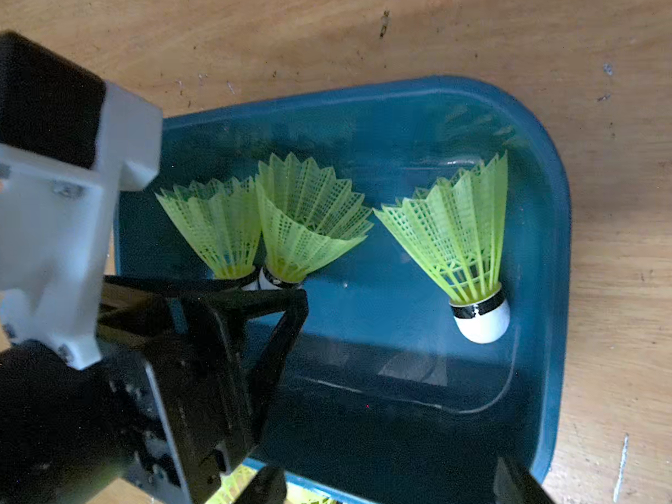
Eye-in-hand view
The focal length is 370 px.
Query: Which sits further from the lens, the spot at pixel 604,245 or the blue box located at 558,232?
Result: Between the blue box located at 558,232 and the spot at pixel 604,245, the more distant from the lens is the spot at pixel 604,245.
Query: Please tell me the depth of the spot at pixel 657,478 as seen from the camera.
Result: In this image, the depth of the spot at pixel 657,478 is roughly 14.6 centimetres.
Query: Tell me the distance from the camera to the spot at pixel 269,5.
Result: The z-distance from the camera to the spot at pixel 269,5 is 25.4 centimetres.
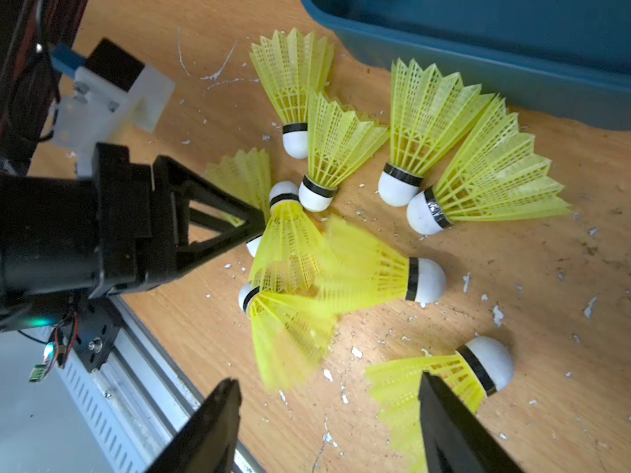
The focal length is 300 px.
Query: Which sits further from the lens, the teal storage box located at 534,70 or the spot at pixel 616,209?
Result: Between the spot at pixel 616,209 and the teal storage box located at 534,70, the more distant from the lens is the spot at pixel 616,209.
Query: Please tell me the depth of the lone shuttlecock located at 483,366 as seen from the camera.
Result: In this image, the depth of the lone shuttlecock located at 483,366 is roughly 16.1 centimetres.
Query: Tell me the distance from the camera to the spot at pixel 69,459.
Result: The z-distance from the camera to the spot at pixel 69,459 is 35.2 centimetres.
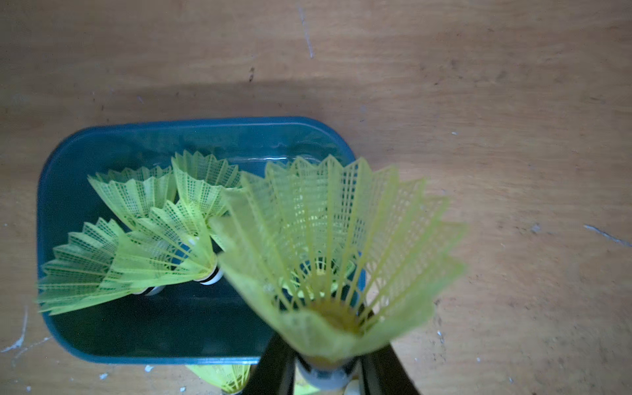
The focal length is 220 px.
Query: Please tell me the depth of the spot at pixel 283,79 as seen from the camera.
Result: In this image, the depth of the spot at pixel 283,79 is roughly 22.3 centimetres.
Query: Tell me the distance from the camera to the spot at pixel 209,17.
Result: The z-distance from the camera to the spot at pixel 209,17 is 22.7 centimetres.
